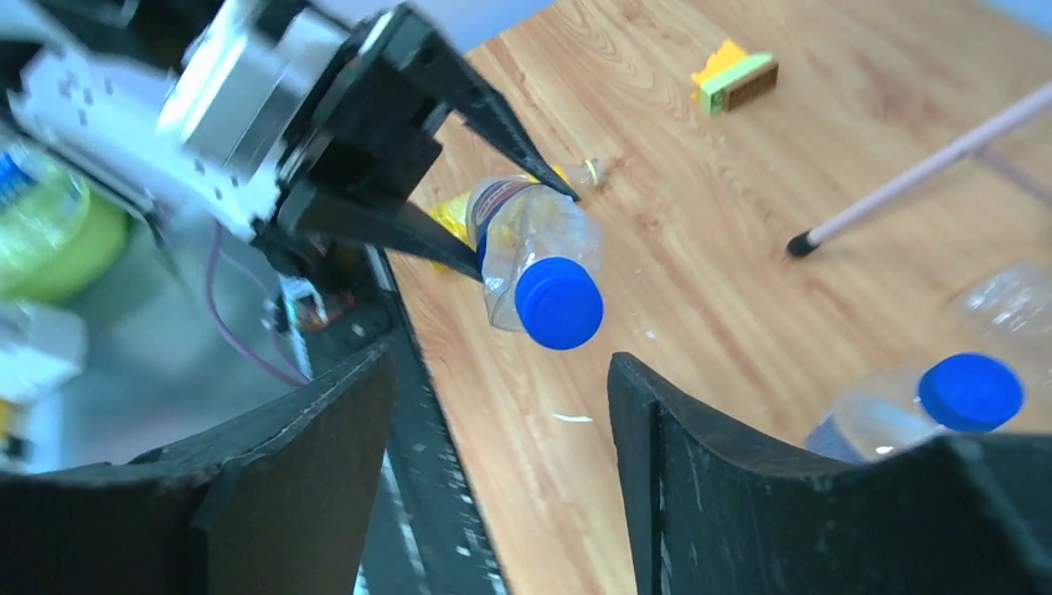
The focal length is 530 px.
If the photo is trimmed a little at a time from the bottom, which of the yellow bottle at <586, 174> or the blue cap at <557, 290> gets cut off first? the blue cap
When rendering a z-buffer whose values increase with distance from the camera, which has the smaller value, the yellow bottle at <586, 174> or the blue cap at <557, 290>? the blue cap
